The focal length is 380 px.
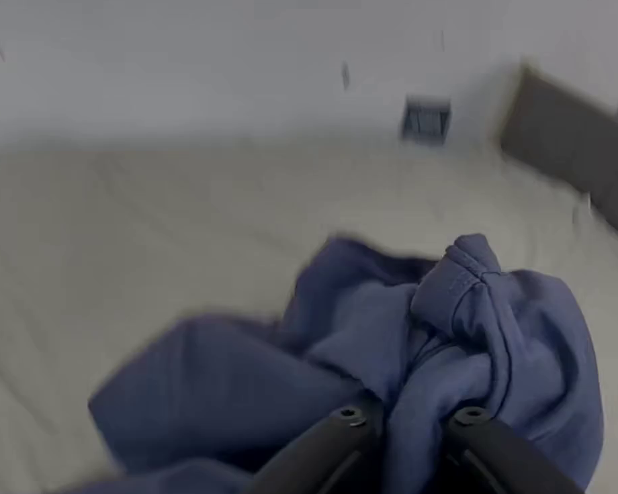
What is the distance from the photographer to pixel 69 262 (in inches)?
20.75

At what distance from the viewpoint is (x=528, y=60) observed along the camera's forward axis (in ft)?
3.301

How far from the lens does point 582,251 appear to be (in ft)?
2.219

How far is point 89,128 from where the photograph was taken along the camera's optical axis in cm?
89.9

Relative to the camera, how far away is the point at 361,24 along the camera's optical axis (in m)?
0.917

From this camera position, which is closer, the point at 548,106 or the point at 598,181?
the point at 598,181

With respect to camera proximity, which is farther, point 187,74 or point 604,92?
point 604,92

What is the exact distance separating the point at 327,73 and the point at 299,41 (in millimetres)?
127

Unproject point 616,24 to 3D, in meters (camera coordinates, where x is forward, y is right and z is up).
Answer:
(1.024, 1.212, 0.935)

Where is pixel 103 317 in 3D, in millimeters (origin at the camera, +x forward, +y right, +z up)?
(465, -274, -93)

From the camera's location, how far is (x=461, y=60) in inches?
41.14

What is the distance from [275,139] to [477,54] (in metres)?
0.715

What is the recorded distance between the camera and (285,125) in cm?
103.4

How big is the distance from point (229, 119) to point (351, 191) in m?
0.450

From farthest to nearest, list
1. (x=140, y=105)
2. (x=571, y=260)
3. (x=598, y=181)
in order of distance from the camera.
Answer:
(x=140, y=105) → (x=598, y=181) → (x=571, y=260)

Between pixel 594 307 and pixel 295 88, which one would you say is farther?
pixel 295 88

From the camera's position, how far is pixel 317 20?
88.6 cm

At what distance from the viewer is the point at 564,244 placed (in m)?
0.694

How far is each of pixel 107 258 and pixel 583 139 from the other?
1.104 meters

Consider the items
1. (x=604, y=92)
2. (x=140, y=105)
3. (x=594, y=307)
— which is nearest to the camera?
(x=594, y=307)

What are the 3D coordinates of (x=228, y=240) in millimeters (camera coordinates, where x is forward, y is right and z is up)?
(611, -130, 9)

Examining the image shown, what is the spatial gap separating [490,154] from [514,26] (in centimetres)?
47.3

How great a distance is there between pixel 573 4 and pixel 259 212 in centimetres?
132.1
